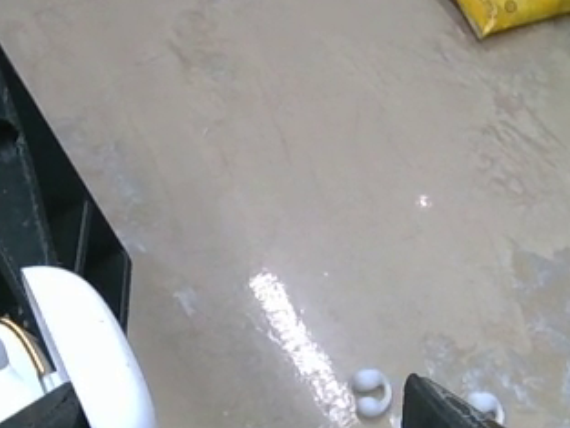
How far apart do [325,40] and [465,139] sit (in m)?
0.138

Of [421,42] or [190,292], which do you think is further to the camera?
[421,42]

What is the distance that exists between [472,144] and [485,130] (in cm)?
1.6

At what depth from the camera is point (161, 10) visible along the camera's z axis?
1.987 feet

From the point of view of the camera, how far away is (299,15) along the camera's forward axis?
1.937 ft

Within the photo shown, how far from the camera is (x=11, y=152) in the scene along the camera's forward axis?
16.9 centimetres

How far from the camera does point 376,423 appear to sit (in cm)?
40.4

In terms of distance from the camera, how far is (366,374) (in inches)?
16.11

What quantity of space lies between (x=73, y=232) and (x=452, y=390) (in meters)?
0.283

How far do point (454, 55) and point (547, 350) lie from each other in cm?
23.9

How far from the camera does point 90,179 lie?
514 millimetres

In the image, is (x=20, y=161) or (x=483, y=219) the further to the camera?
(x=483, y=219)

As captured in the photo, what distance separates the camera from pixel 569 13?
570mm

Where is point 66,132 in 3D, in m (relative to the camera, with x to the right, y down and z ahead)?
(-0.164, -0.061, 0.540)

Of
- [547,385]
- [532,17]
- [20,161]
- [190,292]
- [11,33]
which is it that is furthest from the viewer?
[11,33]

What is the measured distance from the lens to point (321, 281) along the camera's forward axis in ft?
1.501

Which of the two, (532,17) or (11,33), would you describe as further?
(11,33)

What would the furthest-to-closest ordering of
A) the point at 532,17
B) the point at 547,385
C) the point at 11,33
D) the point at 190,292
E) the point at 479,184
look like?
the point at 11,33 > the point at 532,17 > the point at 479,184 > the point at 190,292 > the point at 547,385

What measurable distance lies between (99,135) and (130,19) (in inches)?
4.74

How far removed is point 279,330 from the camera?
44.0cm

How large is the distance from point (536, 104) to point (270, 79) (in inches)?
7.55

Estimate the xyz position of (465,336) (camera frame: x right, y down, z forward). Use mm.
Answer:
(108, 74, 431)

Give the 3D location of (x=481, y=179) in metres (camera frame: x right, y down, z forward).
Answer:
(0.131, -0.022, 0.493)
